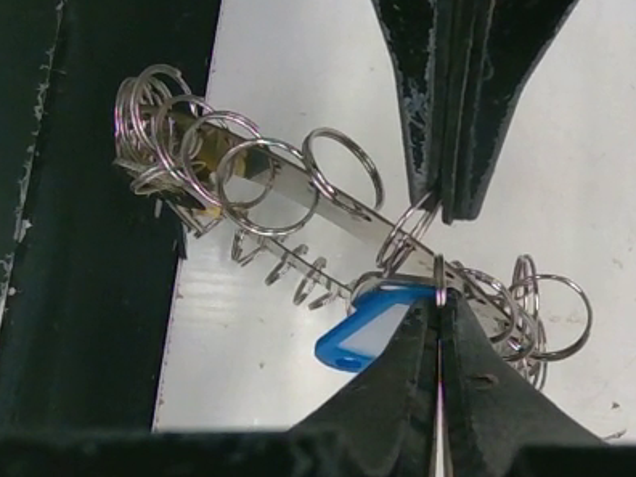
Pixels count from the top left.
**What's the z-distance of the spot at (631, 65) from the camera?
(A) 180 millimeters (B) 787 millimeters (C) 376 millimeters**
(C)

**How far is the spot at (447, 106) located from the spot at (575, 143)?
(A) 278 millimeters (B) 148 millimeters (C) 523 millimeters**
(A)

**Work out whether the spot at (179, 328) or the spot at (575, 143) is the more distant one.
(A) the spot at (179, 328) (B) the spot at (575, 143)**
(B)

